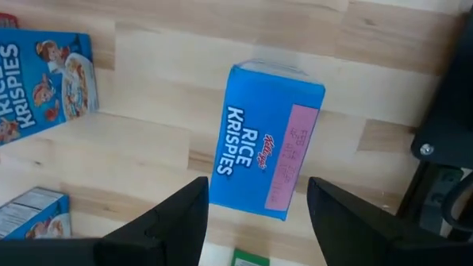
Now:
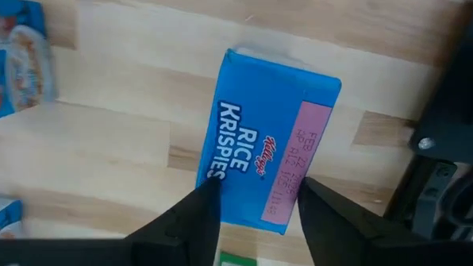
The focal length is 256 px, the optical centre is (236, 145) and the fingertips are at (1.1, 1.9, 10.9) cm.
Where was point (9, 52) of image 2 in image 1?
[64, 74]
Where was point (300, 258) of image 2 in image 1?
[312, 260]
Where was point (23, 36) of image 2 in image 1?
[74, 62]
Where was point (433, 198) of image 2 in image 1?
[438, 203]
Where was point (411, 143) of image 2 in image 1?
[412, 149]
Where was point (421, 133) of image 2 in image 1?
[421, 138]
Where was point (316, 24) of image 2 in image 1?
[317, 41]
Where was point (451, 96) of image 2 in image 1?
[447, 103]
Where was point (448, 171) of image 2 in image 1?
[453, 176]
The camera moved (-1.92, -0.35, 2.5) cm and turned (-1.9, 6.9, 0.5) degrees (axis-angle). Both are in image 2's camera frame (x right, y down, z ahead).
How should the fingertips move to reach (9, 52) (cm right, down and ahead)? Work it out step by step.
In image 1: (64, 74)
Lens distortion: small
Without the rotation = (64, 74) rotated by (1.9, -6.9, -0.5) degrees = (12, 59)
Shift in y = 59 − 52 = 7 px, too small to triangulate
Depth ≈ 16.7 cm
Right of the camera ≈ -15.0 cm
Down from the camera ≈ -6.2 cm
From the fingertips = (right, down, depth) − fingertips = (-15.0, -6.2, 16.7) − (1.1, 1.9, 10.9) = (-16.1, -8.1, 5.8) cm
Between the fingers? no
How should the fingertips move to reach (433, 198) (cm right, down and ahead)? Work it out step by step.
In image 1: (438, 203)
Lens distortion: small
Without the rotation = (438, 203) rotated by (1.9, -6.9, -0.5) degrees = (391, 188)
Shift in x = 391 − 433 = -42 px
Pixels from centre = 391 − 236 = 155 px
Depth = (focal length × move right − pixels from centre × move ahead) / shift = (256 × (-1.92) − 155 × 2.5) / (-42) = (-491.52 − 387.5) / (-42) = -879.02 / (-42) = 20.9 cm
Right of the camera ≈ 16.3 cm
Down from the camera ≈ 4.4 cm
From the fingertips = (right, down, depth) − fingertips = (16.3, 4.4, 20.9) − (1.1, 1.9, 10.9) = (15.2, 2.5, 10.0) cm
Between the fingers? no
